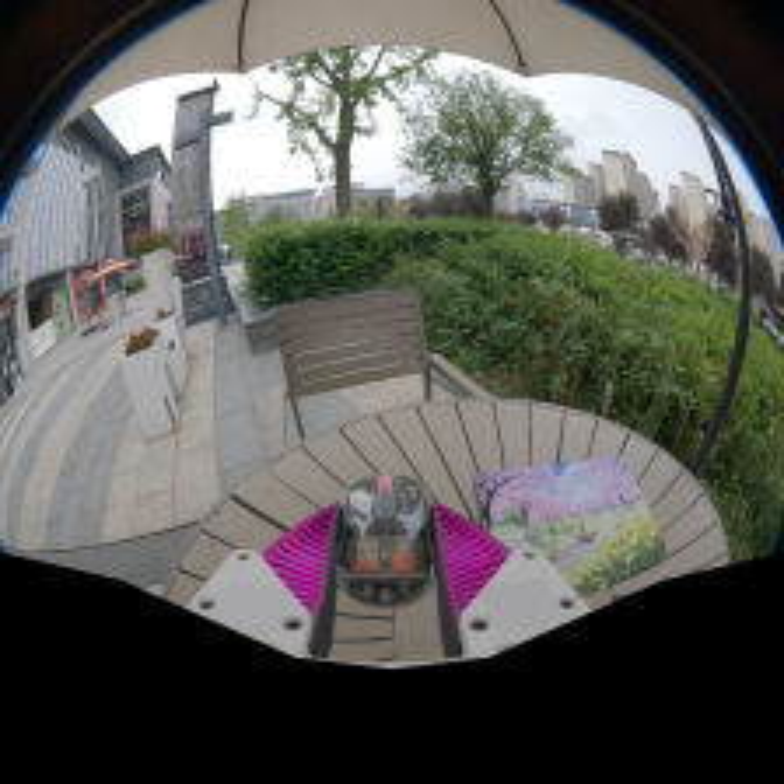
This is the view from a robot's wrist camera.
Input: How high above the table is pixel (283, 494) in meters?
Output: Measured up from the table, pixel (283, 494) is at 0.000 meters.
